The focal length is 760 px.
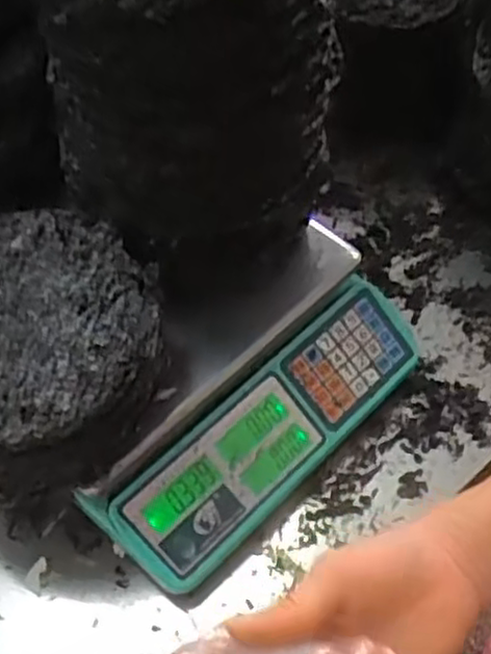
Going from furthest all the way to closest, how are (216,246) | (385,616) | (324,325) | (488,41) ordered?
(488,41) > (324,325) > (216,246) > (385,616)

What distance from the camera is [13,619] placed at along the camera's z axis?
623mm

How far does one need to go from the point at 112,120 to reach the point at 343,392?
293mm

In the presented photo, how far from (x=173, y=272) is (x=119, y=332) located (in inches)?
3.24

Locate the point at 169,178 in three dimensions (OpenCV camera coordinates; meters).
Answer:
(-0.052, -0.101, 0.569)

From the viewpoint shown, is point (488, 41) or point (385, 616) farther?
point (488, 41)

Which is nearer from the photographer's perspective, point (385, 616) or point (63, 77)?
point (385, 616)

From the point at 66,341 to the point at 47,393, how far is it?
4.3 cm

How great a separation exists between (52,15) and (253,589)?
17.23 inches

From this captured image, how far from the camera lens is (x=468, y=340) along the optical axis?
0.767m

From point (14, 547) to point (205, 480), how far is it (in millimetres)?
184

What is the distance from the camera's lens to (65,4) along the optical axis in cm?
49.7

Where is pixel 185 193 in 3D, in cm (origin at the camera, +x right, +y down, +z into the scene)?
(-4.1, -9.2, 57.7)

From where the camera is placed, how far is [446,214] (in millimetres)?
873

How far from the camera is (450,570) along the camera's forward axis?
330 mm

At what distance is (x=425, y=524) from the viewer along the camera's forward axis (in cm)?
34.1

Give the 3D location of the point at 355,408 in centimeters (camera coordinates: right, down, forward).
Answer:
(10.0, 7.4, 68.5)

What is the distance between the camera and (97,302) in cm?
57.9

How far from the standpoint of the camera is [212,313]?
2.124 feet

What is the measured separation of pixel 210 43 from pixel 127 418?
254 millimetres

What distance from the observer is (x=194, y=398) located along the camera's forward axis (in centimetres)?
63.0

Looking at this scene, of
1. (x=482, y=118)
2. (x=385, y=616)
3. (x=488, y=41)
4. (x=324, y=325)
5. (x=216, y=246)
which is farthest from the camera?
(x=482, y=118)

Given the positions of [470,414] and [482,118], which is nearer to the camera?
[470,414]
